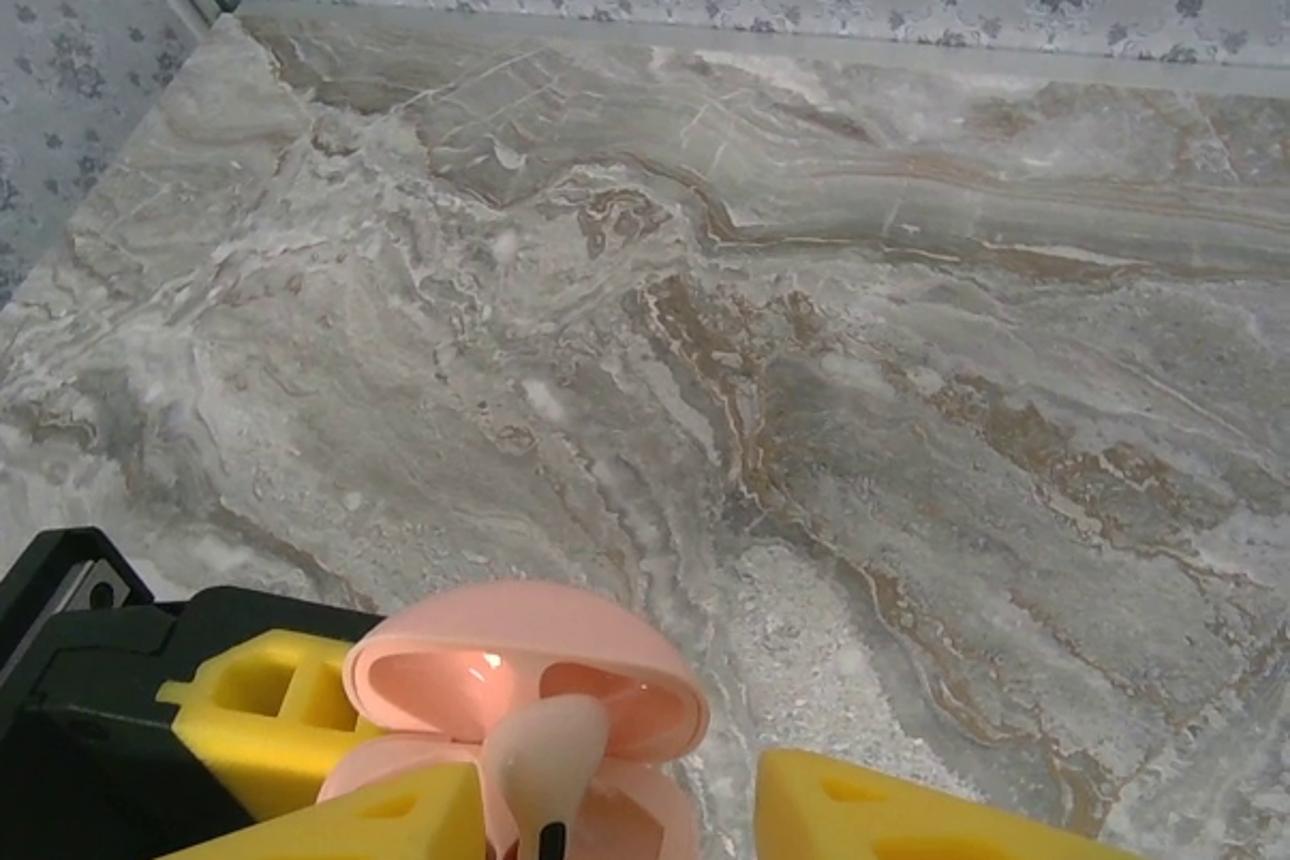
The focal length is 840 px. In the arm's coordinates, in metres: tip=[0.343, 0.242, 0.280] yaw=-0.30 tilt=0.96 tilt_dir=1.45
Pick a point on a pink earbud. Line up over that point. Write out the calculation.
Pink earbud: pixel (544, 781)
Going straight down, the gripper lands at: (674, 820)
Error right in the image ≈ -0.012 m
Error up in the image ≈ 0.004 m
Image right, in the arm's axes = (cos(yaw), sin(yaw)) = (cos(-0.30), sin(-0.30)) = (0.955, -0.296)
Image up, in the arm's axes = (-sin(yaw), cos(yaw)) = (0.296, 0.955)
Move = error right × image right + error up × image up = -0.012 × (0.955, -0.296) + 0.004 × (0.296, 0.955) = (-0.010, 0.007) m
New position = tip + move = (0.343, 0.242) + (-0.010, 0.007) = (0.333, 0.249) m
Length of the move = √((-0.010)² + 0.007²) = 0.012 m
Lined up already (within 0.02 m)? 0.012 < 0.02, so yes
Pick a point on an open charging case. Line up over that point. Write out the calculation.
Open charging case: pixel (531, 638)
Going straight down, the gripper lands at: (674, 820)
Error right in the image ≈ -0.013 m
Error up in the image ≈ 0.020 m
Image right, in the arm's axes = (cos(yaw), sin(yaw)) = (cos(-0.30), sin(-0.30)) = (0.955, -0.296)
Image up, in the arm's axes = (-sin(yaw), cos(yaw)) = (0.296, 0.955)
Move = error right × image right + error up × image up = -0.013 × (0.955, -0.296) + 0.020 × (0.296, 0.955) = (-0.006, 0.023) m
New position = tip + move = (0.343, 0.242) + (-0.006, 0.023) = (0.337, 0.265) m
Length of the move = √((-0.006)² + 0.023²) = 0.024 m
Lined up already (within 0.02 m)? 0.024 ≥ 0.02, so no
